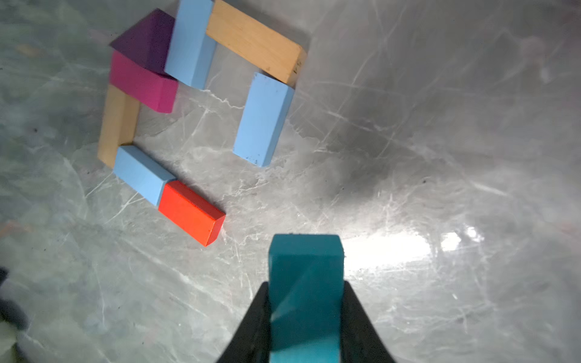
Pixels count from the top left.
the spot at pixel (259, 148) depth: 15.5 cm
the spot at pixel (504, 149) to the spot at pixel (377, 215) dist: 8.4 cm
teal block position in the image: (304, 282)
